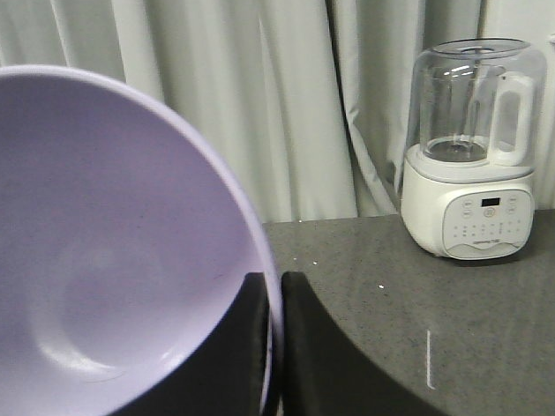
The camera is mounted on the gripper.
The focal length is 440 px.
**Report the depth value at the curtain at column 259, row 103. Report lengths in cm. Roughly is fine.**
87 cm.

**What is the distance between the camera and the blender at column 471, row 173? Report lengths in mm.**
715 mm.

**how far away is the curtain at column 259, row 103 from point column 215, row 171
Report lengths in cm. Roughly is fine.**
Looks like 76 cm.

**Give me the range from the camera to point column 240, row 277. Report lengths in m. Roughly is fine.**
Maybe 0.15 m.

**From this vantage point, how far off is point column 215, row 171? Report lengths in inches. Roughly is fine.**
Close to 5 in.

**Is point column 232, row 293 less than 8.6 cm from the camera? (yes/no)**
no

